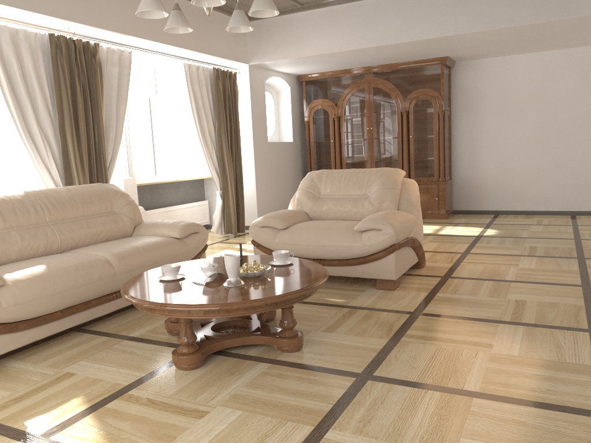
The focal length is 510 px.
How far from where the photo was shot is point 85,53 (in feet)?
15.6

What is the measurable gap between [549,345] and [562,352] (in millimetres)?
92

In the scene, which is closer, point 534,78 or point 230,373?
point 230,373

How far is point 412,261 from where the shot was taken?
4.27 meters

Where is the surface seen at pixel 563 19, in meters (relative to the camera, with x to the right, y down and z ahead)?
(2.77, -2.09, 5.29)

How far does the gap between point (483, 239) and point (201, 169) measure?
404 cm

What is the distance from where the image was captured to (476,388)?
89.0 inches

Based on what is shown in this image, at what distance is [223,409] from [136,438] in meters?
0.37

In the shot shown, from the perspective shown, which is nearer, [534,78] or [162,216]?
[162,216]

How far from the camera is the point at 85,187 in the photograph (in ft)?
13.5

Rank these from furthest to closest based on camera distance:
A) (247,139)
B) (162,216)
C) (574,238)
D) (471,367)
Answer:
(247,139)
(162,216)
(574,238)
(471,367)

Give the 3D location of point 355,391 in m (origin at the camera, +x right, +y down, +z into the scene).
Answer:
(0.27, 0.76, 2.28)

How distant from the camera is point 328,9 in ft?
21.0

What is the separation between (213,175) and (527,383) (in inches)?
199

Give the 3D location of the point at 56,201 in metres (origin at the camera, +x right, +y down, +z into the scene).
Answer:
(-1.75, -0.15, 3.73)

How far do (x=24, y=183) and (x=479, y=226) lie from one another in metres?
5.38

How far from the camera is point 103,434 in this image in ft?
6.66

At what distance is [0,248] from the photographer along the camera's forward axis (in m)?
3.21

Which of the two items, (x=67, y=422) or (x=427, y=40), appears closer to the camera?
(x=67, y=422)

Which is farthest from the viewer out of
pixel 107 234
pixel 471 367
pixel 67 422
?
pixel 107 234

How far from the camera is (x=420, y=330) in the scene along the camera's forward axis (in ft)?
9.88

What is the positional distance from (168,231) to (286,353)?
1745mm

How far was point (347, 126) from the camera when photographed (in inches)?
315
